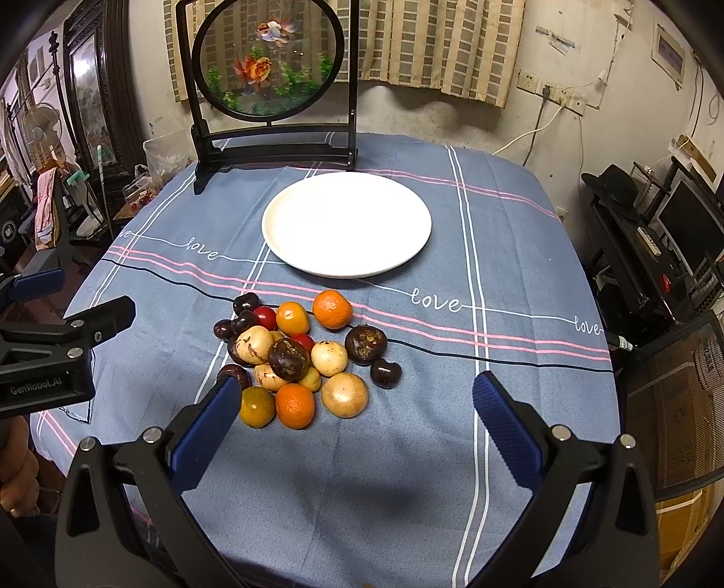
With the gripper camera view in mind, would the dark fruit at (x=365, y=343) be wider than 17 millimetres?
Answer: Yes.
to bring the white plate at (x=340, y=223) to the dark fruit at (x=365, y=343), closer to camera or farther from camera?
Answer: Closer.
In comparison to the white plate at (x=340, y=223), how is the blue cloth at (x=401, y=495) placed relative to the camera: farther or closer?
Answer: Closer.
